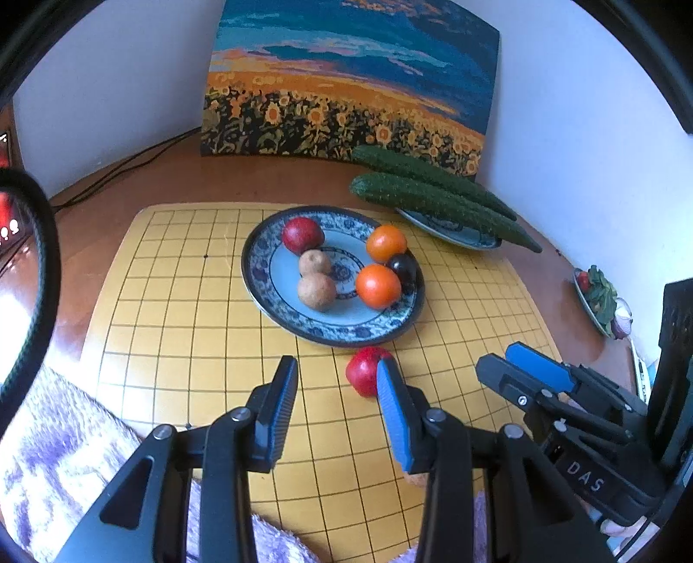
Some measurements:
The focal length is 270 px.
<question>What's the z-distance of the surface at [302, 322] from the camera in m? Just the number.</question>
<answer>0.17</answer>
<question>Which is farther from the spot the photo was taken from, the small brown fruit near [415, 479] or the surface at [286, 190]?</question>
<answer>surface at [286, 190]</answer>
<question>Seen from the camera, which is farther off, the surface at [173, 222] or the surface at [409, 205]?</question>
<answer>surface at [409, 205]</answer>
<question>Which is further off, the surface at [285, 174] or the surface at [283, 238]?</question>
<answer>surface at [285, 174]</answer>
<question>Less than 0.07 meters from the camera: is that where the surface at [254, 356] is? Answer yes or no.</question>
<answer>No</answer>
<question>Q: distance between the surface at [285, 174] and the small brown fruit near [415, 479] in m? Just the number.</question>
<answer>0.34</answer>
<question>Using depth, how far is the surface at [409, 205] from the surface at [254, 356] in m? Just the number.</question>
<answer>0.20</answer>
